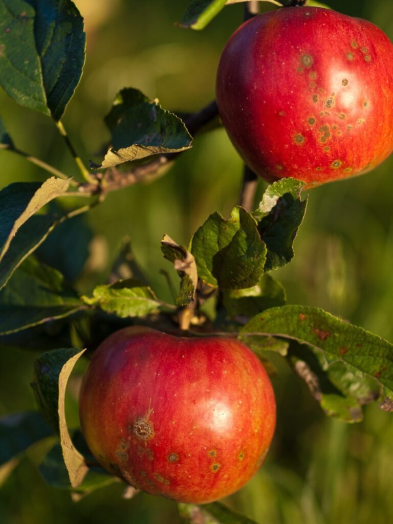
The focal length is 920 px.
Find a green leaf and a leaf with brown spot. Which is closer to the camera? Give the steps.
Green leaf: pixel (55, 403), depth ≈ 32.9 cm
Leaf with brown spot: pixel (332, 384), depth ≈ 37.5 cm
Depths: 32.9 < 37.5
Answer: green leaf
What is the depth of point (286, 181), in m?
0.335
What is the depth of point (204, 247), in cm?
34.5
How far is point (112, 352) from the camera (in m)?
0.346
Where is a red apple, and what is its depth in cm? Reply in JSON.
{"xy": [177, 413], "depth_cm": 32.9}
